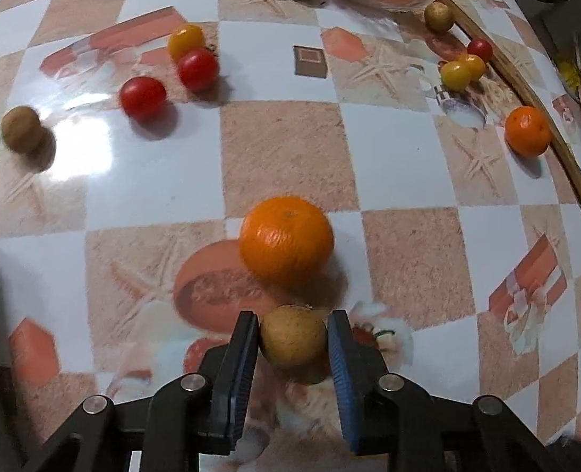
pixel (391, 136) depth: 17.4 centimetres.
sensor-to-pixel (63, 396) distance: 10.9 centimetres.
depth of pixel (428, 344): 15.2 centimetres.
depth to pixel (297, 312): 11.8 centimetres.
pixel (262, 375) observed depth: 13.2 centimetres.
